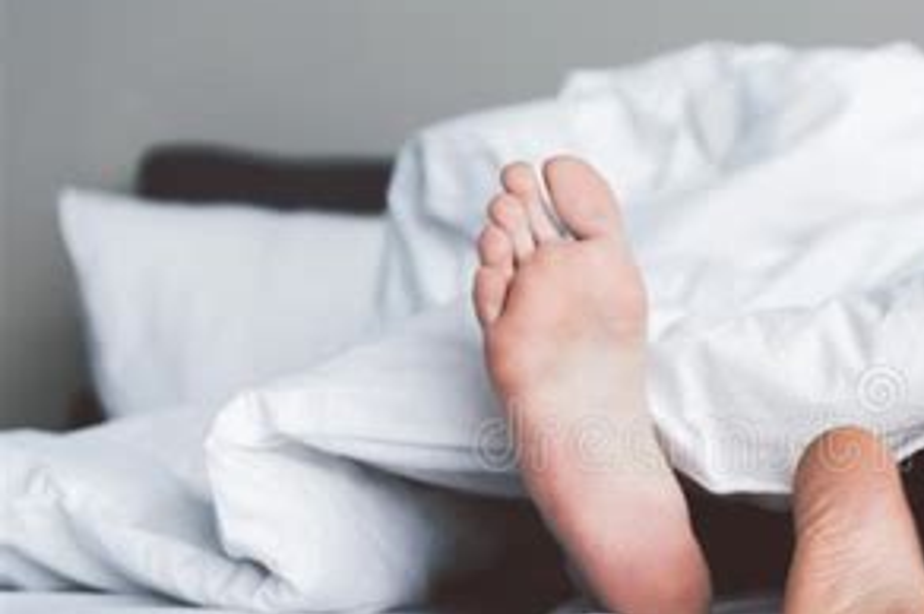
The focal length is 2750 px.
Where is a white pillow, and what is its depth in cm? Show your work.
Position in the image: (213, 295)
Edges: (83, 302), (378, 283)
Apparent size = √((378 - 83)² + (302 - 283)²) = 296 px
Real size ≈ 37.1 cm
Depth = focal length · real size / apparent size = 2750 · 37.1 / 296 = 344.7 cm
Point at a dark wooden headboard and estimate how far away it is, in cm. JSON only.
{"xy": [374, 172], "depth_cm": 387.4}
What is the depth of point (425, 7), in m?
4.244
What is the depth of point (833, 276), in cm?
263.2
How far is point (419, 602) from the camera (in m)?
2.455
